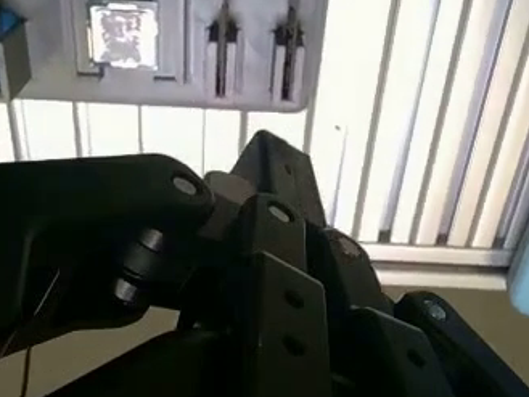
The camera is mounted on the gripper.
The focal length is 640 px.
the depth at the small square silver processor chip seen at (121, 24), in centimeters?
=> 33.5
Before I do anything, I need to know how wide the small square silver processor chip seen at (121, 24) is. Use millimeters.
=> 36
